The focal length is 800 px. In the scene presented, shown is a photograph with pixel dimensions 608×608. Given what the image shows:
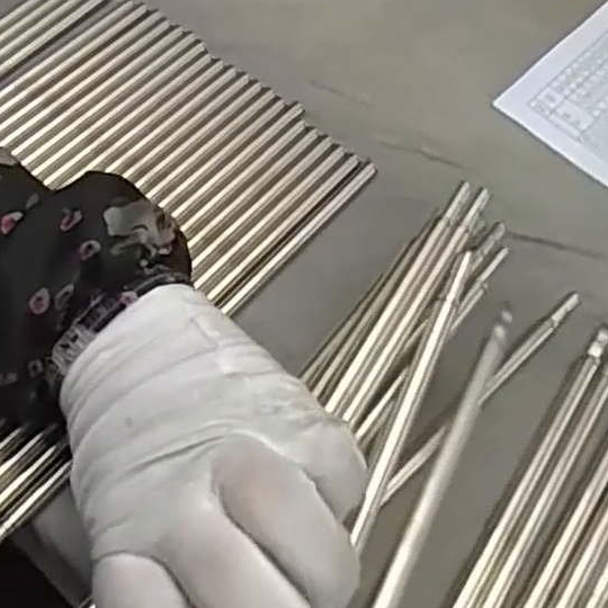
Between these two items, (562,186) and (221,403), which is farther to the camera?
(562,186)

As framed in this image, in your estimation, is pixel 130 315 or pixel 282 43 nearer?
pixel 130 315

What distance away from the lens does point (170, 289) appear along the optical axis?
0.272 m

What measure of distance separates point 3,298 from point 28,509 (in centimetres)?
9.0

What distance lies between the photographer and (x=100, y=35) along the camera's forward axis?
40.4 cm

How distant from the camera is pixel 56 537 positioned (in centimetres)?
30.5

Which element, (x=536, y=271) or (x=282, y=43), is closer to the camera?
(x=536, y=271)

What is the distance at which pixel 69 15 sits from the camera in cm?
40.9

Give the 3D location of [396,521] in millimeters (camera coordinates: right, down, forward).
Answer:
(27, 66, 264)

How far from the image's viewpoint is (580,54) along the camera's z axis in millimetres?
426

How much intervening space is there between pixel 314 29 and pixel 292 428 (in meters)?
0.271

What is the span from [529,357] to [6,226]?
0.702ft

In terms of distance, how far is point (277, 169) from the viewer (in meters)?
0.374

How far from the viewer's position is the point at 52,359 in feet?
0.855

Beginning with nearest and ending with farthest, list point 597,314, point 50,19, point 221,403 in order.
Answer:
point 221,403 < point 597,314 < point 50,19

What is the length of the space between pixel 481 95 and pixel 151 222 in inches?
8.38

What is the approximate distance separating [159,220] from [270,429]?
0.316 ft

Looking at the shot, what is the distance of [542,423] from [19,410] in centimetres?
20.3

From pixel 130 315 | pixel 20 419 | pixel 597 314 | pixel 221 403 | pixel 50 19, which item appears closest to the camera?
pixel 221 403

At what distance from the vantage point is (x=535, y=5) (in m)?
0.443

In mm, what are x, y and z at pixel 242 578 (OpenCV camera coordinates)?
(-15, 62, 195)

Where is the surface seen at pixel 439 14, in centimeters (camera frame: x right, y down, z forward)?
(7.5, -16.1, 43.5)

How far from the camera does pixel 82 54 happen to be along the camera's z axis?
0.398 m
